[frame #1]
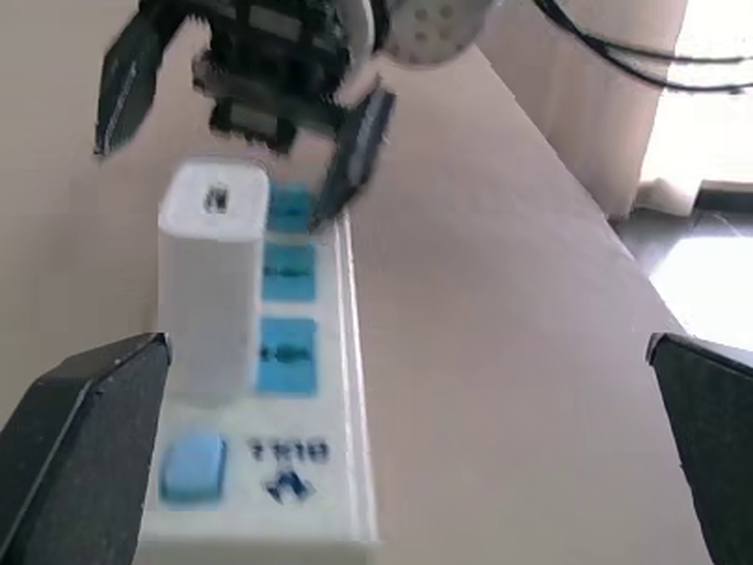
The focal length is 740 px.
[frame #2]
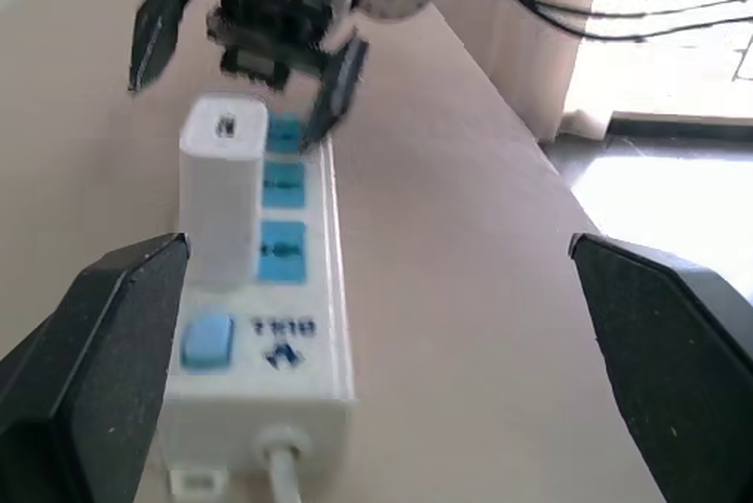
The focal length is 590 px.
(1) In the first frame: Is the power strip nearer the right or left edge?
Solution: Left.
